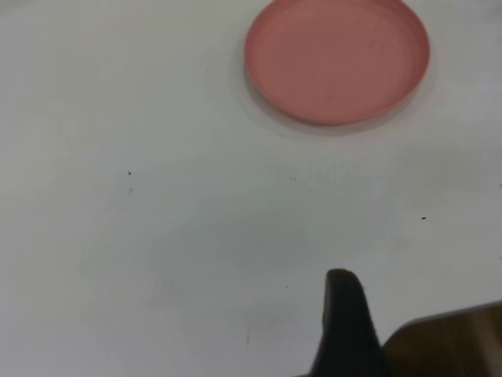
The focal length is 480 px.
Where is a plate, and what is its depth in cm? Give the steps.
Location: (336, 59)
Endpoints: (245, 62), (427, 62)
Size in pixels = 427 - 245 = 182 px
Actual size ~ 19.7 cm
Distance = focal length * actual size / size in pixels = 480 * 19.7 / 182 = 52.0 cm
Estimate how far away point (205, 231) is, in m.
0.47
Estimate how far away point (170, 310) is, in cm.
43.3
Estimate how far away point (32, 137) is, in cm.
53.0
